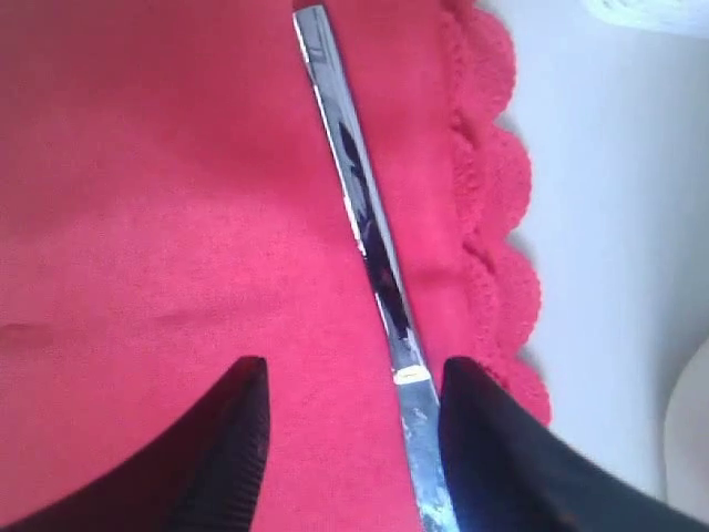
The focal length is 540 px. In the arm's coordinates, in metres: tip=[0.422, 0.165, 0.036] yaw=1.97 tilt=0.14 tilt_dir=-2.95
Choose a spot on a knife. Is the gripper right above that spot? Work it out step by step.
Knife: at (370, 239)
Going straight down, the gripper lands at: (350, 319)
Offset right in the image ≈ 0.005 m
Offset up in the image ≈ 0.025 m
Image right, in the arm's axes = (cos(yaw), sin(yaw)) = (cos(1.97), sin(1.97)) = (-0.389, 0.921)
Image up, in the arm's axes = (-sin(yaw), cos(yaw)) = (-0.921, -0.389)
Move = offset right · image right + offset up · image up = 0.005 · (-0.389, 0.921) + 0.025 · (-0.921, -0.389) = (-0.025, -0.005) m
Target = tip + move = (0.422, 0.165) + (-0.025, -0.005) = (0.397, 0.160) m
Distance to move = √((-0.025)² + (-0.005)²) = 0.025 m
Lined up (within 0.02 m)? 0.025 ≥ 0.02, so no
